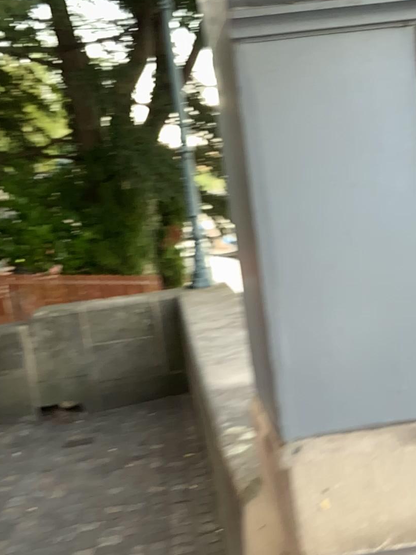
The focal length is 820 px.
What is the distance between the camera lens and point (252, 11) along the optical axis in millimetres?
1376

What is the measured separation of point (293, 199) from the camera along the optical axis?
143 cm

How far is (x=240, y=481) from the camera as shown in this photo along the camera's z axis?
2027mm

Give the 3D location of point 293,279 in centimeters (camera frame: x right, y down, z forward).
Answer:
(15, 0, 145)

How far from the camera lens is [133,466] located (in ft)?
14.7

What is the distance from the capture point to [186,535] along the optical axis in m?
3.36

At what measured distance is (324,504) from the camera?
1.47 meters

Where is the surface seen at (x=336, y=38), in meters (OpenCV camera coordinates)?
(0.21, -0.39, 1.40)

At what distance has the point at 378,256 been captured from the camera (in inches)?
57.3

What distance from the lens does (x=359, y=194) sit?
1441mm

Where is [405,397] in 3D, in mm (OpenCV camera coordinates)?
(358, 219, 1485)

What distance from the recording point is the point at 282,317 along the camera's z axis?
4.74 ft
